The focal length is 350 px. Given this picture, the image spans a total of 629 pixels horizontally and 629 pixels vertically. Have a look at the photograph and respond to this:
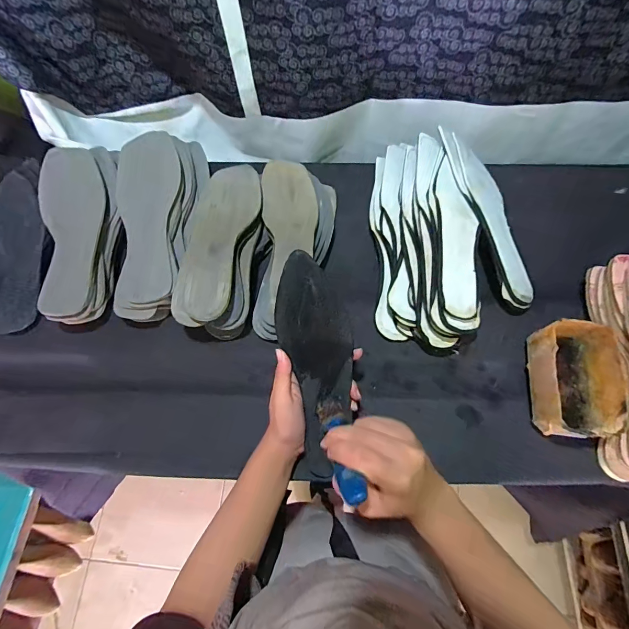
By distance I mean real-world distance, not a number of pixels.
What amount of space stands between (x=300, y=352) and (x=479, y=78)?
593mm

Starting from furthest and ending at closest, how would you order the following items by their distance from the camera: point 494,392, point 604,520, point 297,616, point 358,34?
point 604,520 > point 358,34 > point 494,392 > point 297,616

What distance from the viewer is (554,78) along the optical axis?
61.5 centimetres

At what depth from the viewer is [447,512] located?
0.315 m

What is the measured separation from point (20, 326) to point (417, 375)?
21.44 inches

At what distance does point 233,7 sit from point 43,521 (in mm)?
1240

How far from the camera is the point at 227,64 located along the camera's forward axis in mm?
578

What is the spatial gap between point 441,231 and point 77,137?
652 millimetres

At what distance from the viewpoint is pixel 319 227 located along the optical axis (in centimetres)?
49.9

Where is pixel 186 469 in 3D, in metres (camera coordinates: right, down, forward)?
(-0.171, 0.208, 0.466)

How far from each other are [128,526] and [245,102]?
53.08 inches

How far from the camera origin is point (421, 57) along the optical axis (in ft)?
1.976

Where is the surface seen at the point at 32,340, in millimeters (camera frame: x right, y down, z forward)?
(-386, 37, 478)

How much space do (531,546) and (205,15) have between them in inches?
63.98

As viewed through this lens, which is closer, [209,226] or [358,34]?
[209,226]

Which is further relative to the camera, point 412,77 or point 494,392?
point 412,77

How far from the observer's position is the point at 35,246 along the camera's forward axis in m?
0.509

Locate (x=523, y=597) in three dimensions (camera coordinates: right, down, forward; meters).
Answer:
(0.173, 0.235, 0.289)

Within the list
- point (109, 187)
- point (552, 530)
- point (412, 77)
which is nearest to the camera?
point (109, 187)

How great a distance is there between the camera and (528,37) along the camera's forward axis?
561mm

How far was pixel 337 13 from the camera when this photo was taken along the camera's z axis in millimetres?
516

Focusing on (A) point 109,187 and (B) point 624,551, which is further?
(B) point 624,551

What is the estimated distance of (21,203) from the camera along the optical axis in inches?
21.34
